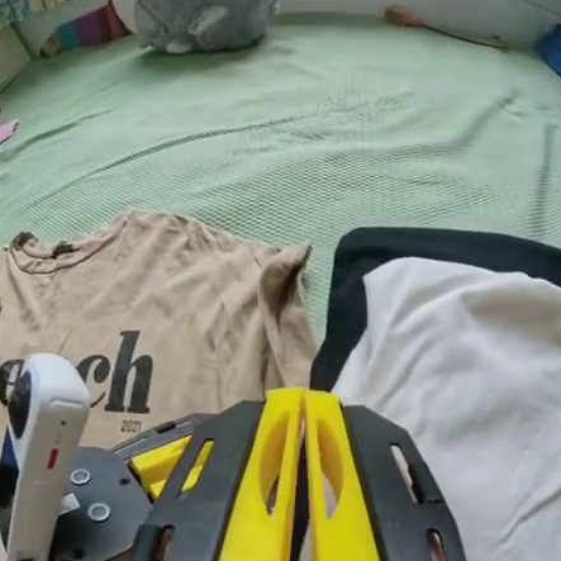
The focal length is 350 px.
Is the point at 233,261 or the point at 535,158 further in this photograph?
the point at 535,158

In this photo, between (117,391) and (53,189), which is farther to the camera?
(53,189)

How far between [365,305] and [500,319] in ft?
0.342

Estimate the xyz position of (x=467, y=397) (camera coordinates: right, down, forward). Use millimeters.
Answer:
(107, 60, 174)

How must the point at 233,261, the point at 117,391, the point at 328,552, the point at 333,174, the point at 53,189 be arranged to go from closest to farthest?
the point at 328,552
the point at 117,391
the point at 233,261
the point at 333,174
the point at 53,189

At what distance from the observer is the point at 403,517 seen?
60mm

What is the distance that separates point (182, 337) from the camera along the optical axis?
0.376 metres

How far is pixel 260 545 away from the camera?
0.185ft

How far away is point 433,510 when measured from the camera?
6.1 centimetres

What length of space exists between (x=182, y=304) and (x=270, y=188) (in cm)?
20.7

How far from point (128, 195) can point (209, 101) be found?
31.9 cm

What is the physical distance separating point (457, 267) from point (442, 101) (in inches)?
24.52

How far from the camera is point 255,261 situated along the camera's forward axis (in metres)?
0.426

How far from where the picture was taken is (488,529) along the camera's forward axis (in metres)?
0.136

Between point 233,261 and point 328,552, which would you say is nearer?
point 328,552

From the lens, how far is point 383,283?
0.227 m

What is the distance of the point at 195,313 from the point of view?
39.2 centimetres

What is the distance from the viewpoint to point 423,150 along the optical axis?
548mm

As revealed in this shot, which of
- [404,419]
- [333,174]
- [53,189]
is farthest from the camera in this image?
[53,189]

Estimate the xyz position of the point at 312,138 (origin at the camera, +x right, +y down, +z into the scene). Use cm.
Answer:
(4.8, -23.8, 58.8)

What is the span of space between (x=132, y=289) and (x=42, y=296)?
0.495 ft

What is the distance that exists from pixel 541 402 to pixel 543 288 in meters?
0.077

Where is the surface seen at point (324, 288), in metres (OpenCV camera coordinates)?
(0.048, 0.007, 0.389)
